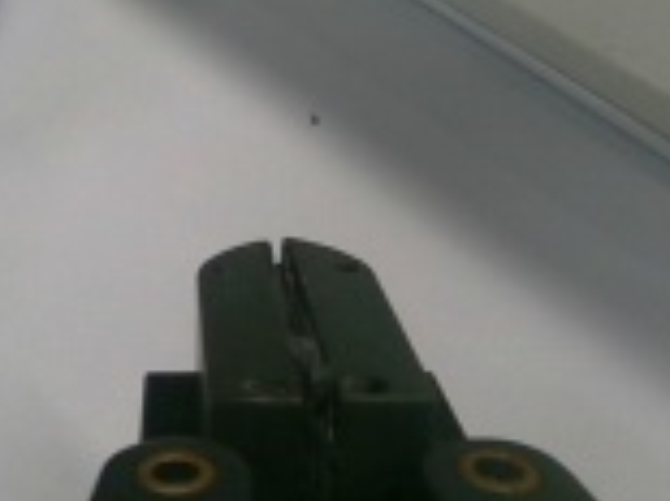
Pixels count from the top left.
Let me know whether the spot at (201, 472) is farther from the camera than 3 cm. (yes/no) Yes.
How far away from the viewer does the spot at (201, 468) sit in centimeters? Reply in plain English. 7.4 cm from the camera.
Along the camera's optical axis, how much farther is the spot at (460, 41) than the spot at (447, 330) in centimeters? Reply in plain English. Around 4.0 cm, I think.
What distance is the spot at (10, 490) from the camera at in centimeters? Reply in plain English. 16.0 cm, roughly.
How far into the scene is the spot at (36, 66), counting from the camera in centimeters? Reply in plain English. I'd say 21.3 cm.
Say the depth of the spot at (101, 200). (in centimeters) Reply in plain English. Depth: 19.5 cm.
